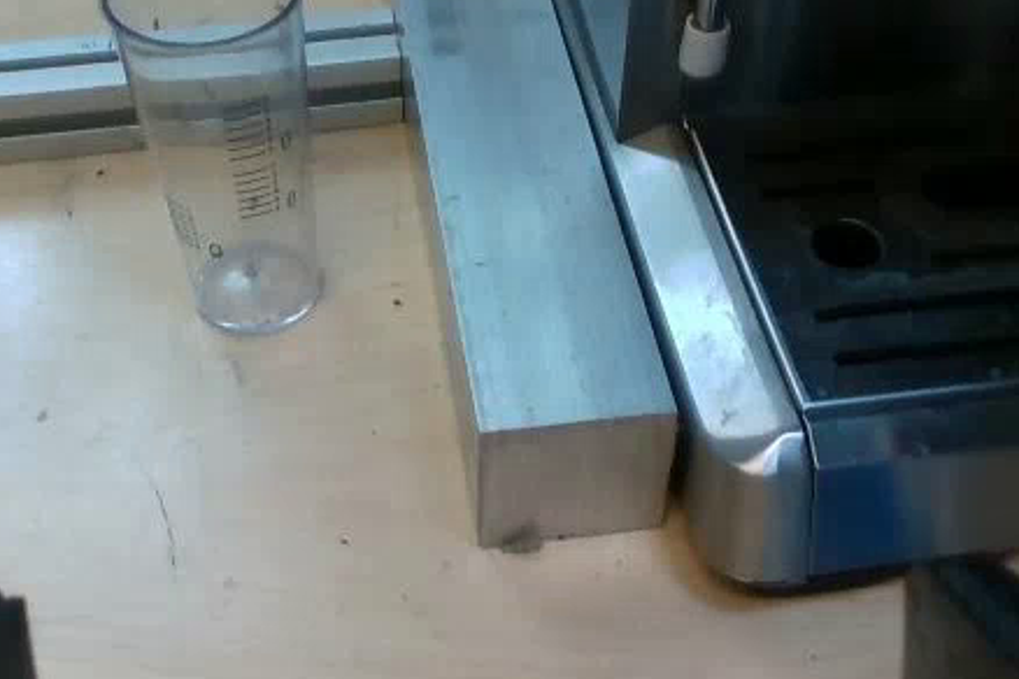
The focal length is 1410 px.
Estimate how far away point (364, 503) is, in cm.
39.4
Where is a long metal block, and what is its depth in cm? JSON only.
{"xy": [564, 391], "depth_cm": 35.5}
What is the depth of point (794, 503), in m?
0.340
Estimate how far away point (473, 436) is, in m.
0.363
